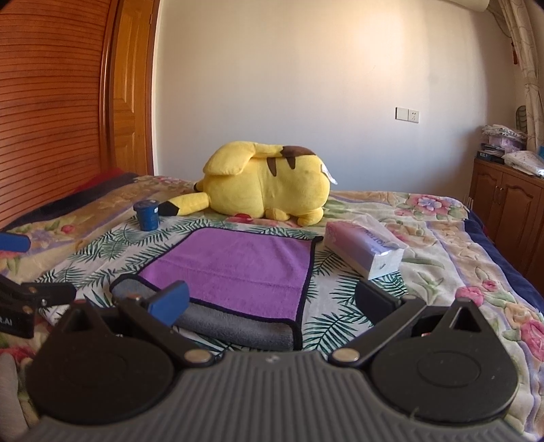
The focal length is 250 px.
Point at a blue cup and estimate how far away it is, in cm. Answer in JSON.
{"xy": [146, 209], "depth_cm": 55.5}
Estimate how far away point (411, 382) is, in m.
0.042
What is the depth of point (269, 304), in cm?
35.3
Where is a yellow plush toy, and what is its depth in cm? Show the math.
Pixel: (274, 181)
Edge pixels: (245, 213), (251, 142)
Size in pixels = sqrt((251 - 245)**2 + (213 - 142)**2) = 71 px
Physical size ~ 21.4 cm
Distance = focal length * physical size / size in pixels = 250 * 21.4 / 71 = 75.4 cm
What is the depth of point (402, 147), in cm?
148.0
